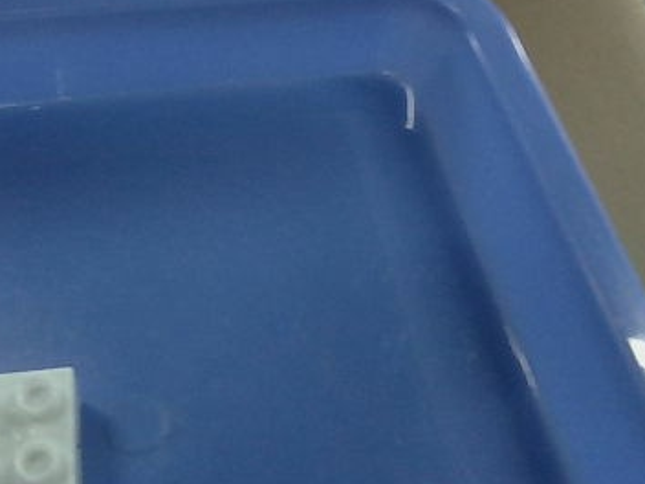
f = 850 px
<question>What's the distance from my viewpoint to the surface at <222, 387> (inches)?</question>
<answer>The distance from the camera to the surface at <222, 387> is 9.0 inches.</answer>
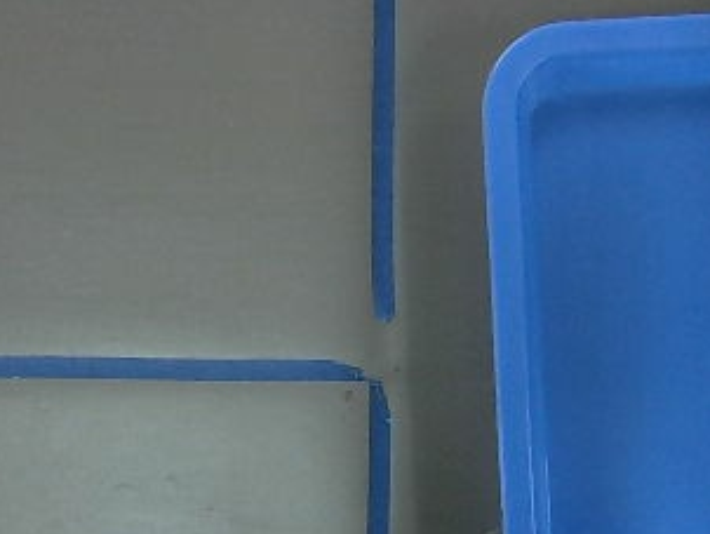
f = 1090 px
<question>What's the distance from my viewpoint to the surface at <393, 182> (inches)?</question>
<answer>The distance from the camera to the surface at <393, 182> is 20.0 inches.</answer>
